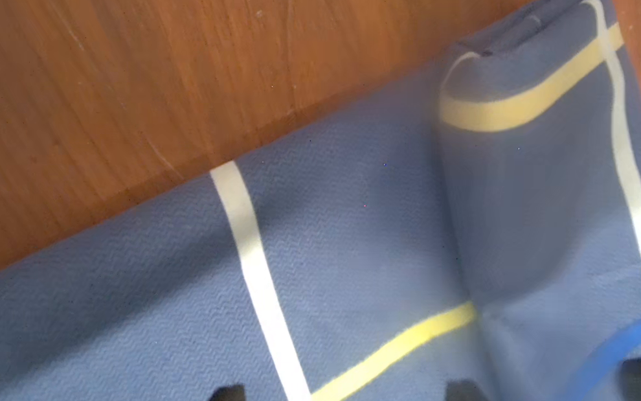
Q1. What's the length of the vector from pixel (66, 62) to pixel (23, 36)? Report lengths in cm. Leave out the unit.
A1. 1.2

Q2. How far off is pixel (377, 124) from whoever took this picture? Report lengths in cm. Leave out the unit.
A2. 16.2

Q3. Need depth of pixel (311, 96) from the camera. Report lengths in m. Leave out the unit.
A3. 0.154

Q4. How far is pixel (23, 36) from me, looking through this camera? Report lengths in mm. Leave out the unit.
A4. 124

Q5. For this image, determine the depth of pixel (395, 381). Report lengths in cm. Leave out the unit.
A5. 18.5

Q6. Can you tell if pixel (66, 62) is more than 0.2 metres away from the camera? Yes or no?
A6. no

